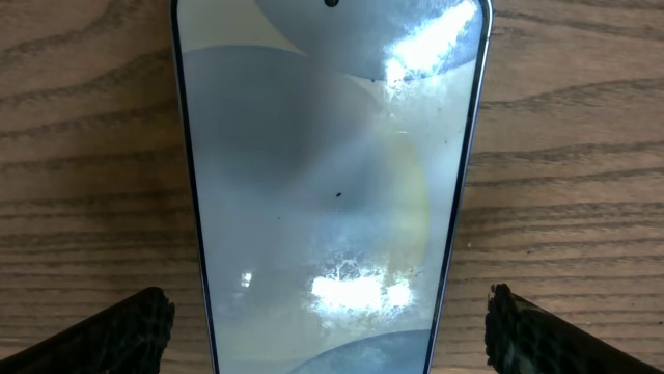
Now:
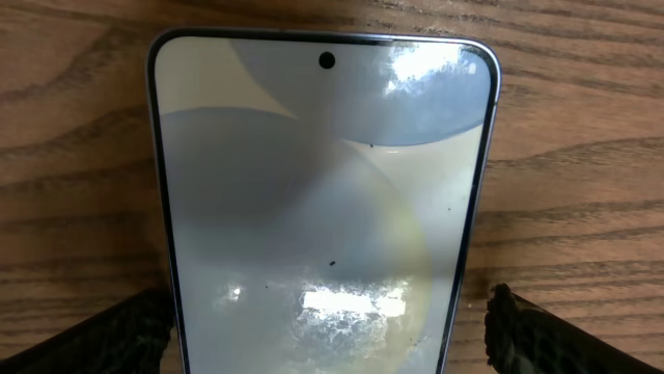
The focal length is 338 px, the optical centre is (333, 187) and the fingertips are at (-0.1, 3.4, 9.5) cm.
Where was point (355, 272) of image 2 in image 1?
[359, 204]
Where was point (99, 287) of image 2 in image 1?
[130, 222]
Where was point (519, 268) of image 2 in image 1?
[516, 209]
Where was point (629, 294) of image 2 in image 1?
[621, 236]
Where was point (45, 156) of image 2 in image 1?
[83, 97]
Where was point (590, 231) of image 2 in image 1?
[584, 172]
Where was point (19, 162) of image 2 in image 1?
[60, 103]
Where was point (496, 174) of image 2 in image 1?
[493, 115]
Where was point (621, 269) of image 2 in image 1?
[614, 211]
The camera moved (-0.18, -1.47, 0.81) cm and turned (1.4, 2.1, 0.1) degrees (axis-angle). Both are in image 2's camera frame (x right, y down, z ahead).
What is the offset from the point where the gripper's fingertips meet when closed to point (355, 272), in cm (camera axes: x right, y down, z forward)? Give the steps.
Match in image 1: (359, 204)
Lens distortion: small
Without the rotation = (359, 204) rotated by (-1.4, -2.1, -0.1) degrees = (347, 212)
Parallax in y = 212 - 272 = -60 px
Pixels from centre = 212 - 187 = 25 px
Depth = (focal length · move down - pixels from centre · move ahead) / parallax = (338 · (-1.47) - 25 · 0.81) / (-60) = (-496.86 - 20.25) / (-60) = -517.11 / (-60) = 8.6 cm
Right of the camera = (x - centre x) · depth / focal length = (355 - 333) · 8.6 / 338 = 0.6 cm
Down from the camera = (y - centre y) · depth / focal length = (272 - 187) · 8.6 / 338 = 2.2 cm
From the fingertips = (right, down, depth) - fingertips = (0.6, 2.2, 8.6) - (-0.1, 3.4, 9.5) = (0.7, -1.2, -0.9) cm
Between the fingers? maybe
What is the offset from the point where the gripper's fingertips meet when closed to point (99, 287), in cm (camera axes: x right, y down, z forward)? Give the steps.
Match in image 1: (130, 222)
Lens distortion: small
Without the rotation = (130, 222) rotated by (-1.4, -2.1, -0.1) degrees = (112, 232)
Parallax in y = 232 - 287 = -55 px
Pixels from centre = 232 - 187 = 45 px
Depth = (focal length · move down - pixels from centre · move ahead) / parallax = (338 · (-1.47) - 45 · 0.81) / (-55) = (-496.86 - 36.45) / (-55) = -533.31 / (-55) = 9.7 cm
Right of the camera = (x - centre x) · depth / focal length = (99 - 333) · 9.7 / 338 = -6.7 cm
Down from the camera = (y - centre y) · depth / focal length = (287 - 187) · 9.7 / 338 = 2.9 cm
From the fingertips = (right, down, depth) - fingertips = (-6.7, 2.9, 9.7) - (-0.1, 3.4, 9.5) = (-6.6, -0.5, 0.2) cm
Between the fingers? no
